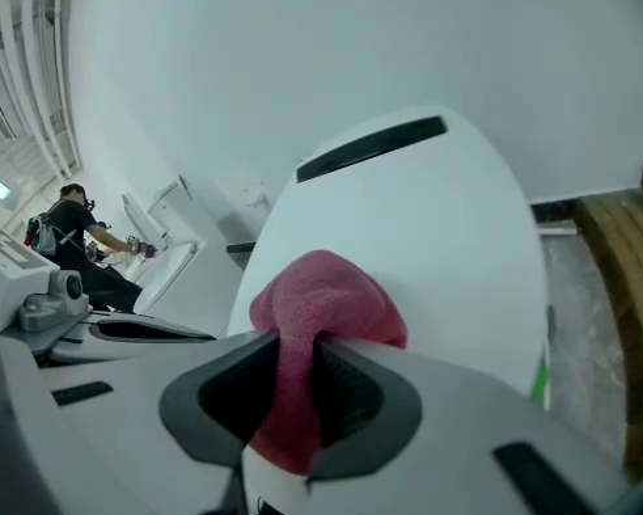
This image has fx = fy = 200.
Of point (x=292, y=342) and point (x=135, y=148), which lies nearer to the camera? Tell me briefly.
It's point (x=292, y=342).

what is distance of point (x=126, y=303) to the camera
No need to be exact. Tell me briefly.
Somewhere near 40 inches.

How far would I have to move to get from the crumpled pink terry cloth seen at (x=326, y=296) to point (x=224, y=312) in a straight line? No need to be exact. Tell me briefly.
My estimate is 41 inches.

